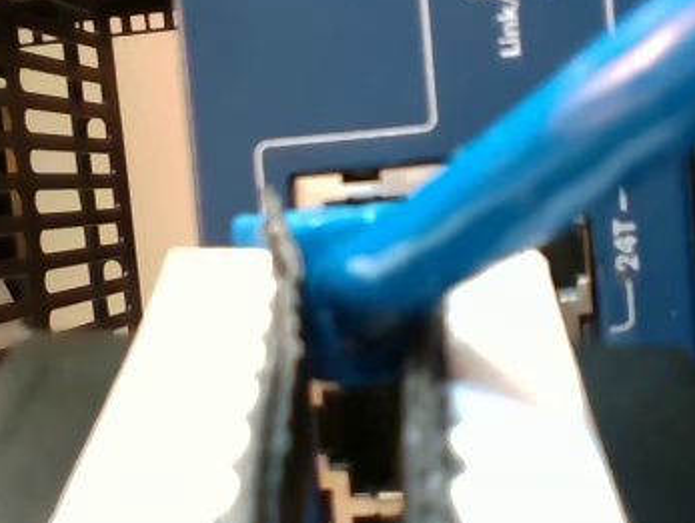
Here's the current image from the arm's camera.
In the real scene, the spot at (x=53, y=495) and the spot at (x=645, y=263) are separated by 0.056 m, point to point.
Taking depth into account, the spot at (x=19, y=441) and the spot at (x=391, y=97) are 0.047 m apart.
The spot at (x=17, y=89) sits 0.439 m from the camera.
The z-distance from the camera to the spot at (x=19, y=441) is 0.081 m.
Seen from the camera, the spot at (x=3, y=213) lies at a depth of 0.424 m.
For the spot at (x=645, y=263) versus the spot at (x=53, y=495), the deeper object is the spot at (x=645, y=263).
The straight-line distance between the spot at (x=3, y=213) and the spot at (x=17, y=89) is 0.047 m.
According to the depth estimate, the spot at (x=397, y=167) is 0.111 m from the camera.
